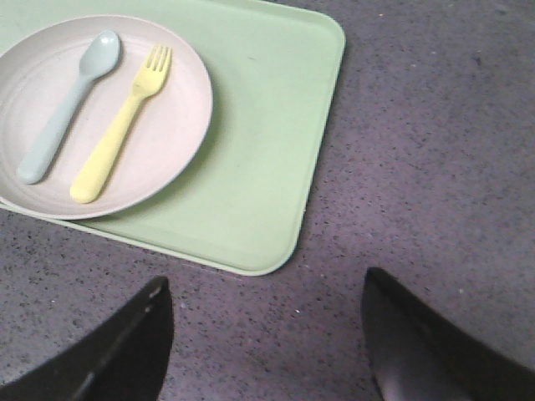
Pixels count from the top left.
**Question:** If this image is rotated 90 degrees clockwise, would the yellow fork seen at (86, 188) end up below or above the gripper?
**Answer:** above

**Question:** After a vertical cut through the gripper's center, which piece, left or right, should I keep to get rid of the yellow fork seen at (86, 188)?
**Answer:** right

